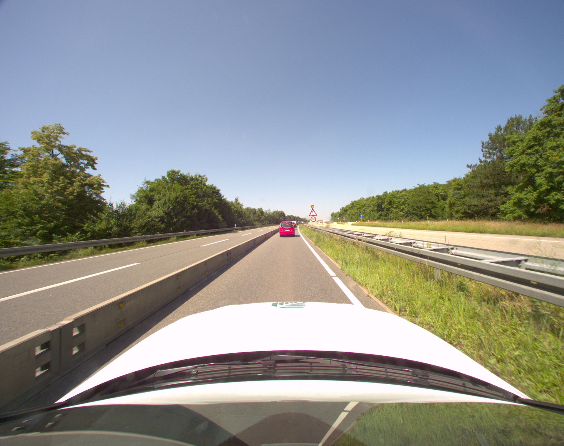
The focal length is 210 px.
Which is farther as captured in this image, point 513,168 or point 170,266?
point 513,168

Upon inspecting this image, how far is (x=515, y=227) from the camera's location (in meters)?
14.3

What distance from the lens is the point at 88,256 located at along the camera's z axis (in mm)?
10542

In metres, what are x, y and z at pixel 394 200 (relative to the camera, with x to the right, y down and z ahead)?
(32.59, -6.22, 63.15)

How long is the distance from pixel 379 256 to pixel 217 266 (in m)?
5.31

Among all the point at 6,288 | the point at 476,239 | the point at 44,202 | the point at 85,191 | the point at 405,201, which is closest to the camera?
the point at 6,288

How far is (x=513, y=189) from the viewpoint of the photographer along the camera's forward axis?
1939 cm

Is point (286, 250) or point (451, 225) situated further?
point (451, 225)

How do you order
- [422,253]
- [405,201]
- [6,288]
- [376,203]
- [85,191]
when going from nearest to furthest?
1. [422,253]
2. [6,288]
3. [85,191]
4. [405,201]
5. [376,203]

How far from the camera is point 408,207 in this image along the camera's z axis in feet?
193

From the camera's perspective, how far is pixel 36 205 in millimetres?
12909

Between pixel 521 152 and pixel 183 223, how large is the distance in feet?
111

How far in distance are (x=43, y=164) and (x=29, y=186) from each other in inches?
120

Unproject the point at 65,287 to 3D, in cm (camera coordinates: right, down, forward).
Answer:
(-541, 160, 519)

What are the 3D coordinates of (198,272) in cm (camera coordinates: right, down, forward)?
(-222, 126, 537)

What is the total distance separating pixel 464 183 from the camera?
32031 mm

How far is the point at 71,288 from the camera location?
5.19 metres

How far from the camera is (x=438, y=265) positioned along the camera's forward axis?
369cm

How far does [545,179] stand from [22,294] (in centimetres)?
2937

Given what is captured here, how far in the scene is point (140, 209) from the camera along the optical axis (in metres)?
19.6

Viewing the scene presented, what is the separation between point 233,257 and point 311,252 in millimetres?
3897

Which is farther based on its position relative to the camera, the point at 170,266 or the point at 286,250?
the point at 286,250

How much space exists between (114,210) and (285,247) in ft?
44.1
